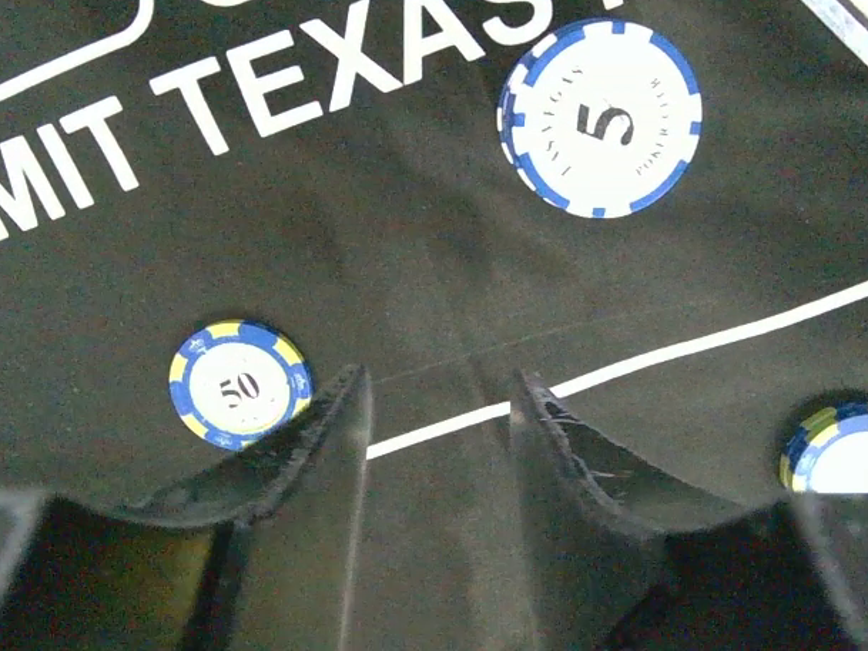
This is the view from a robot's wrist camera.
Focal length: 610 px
Should the yellow-and-blue striped poker chip at [238, 369] go down or up in the frame in order to reach the blue-and-white chip at [599, 108]? up
Going by the photo, to move the blue-and-white chip at [599, 108] to where the yellow-and-blue striped poker chip at [238, 369] is, would you go right or left? left
Compared with 2.6 centimetres, is the blue-and-white chip at [599, 108] narrower? Yes or no? no
